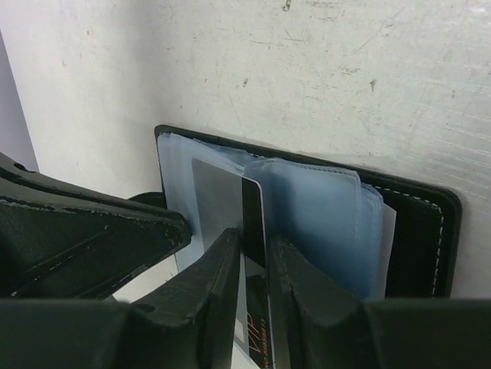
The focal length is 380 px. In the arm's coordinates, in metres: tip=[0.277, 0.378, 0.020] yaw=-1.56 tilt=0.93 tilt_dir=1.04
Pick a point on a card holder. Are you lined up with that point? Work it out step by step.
Card holder: pixel (426, 204)
Going straight down, the gripper lands at: (253, 237)
Error right in the image ≈ 0.060 m
Error up in the image ≈ 0.036 m
Image right, in the arm's axes = (cos(yaw), sin(yaw)) = (cos(-1.56), sin(-1.56)) = (0.011, -1.000)
Image up, in the arm's axes = (-sin(yaw), cos(yaw)) = (1.000, 0.011)
Move = error right · image right + error up · image up = 0.060 · (0.011, -1.000) + 0.036 · (1.000, 0.011) = (0.037, -0.060) m
New position = tip + move = (0.277, 0.378) + (0.037, -0.060) = (0.314, 0.318) m
Length of the move = √(0.037² + (-0.060)²) = 0.070 m
Lined up (within 0.02 m)? 0.070 ≥ 0.02, so no
